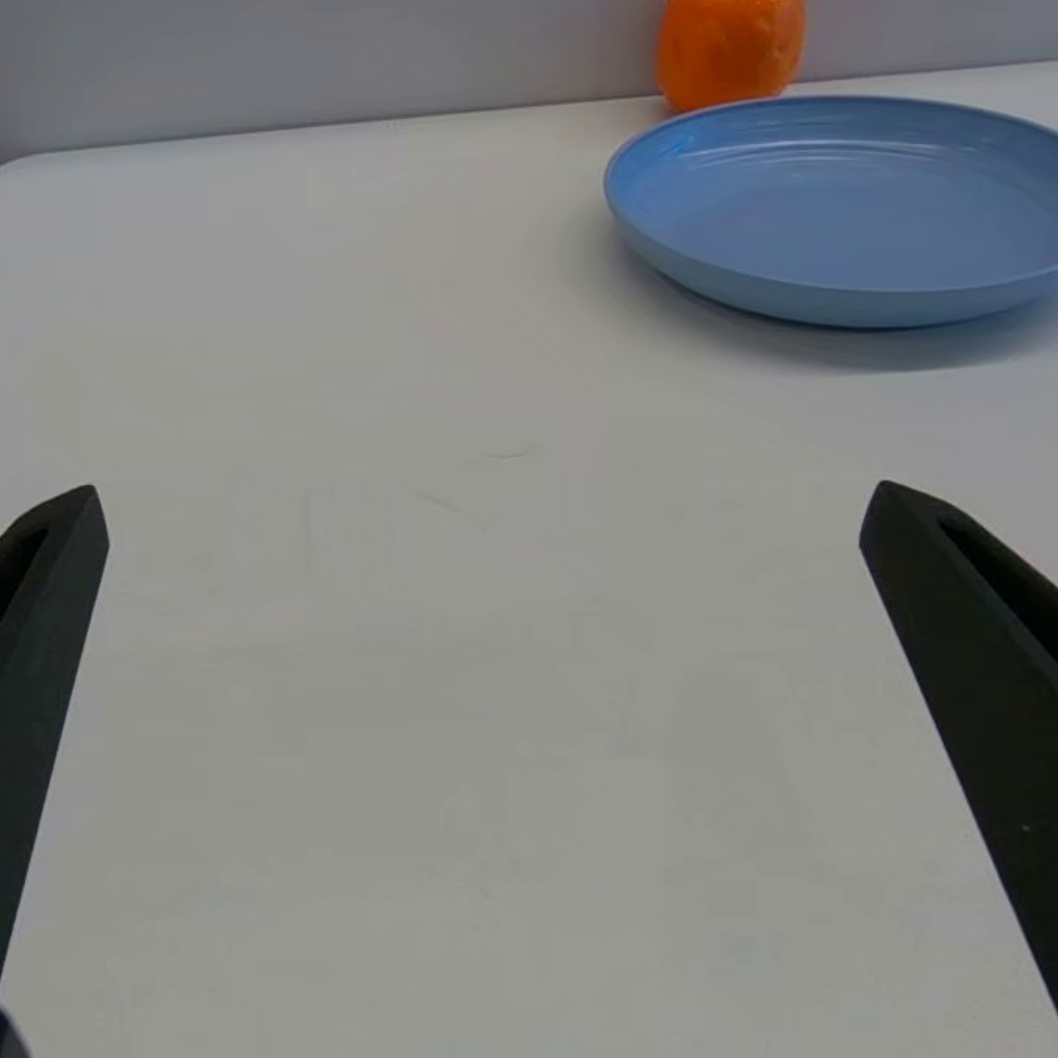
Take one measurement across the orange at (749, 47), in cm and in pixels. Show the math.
Real size ≈ 7.3 cm
Edge pixels: (656, 47), (803, 47)
Size in pixels = 803 - 656 = 147 px
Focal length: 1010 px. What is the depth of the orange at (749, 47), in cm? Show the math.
Depth = focal length · real size / size in pixels = 1010 · 7.3 / 147 = 50.2 cm
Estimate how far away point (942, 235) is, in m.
0.41
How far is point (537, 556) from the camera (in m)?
0.29
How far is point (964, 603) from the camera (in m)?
0.10
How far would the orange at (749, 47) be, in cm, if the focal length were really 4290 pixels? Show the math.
Depth = focal length · real size / size in pixels = 4290 · 7.3 / 147 = 213.0 cm
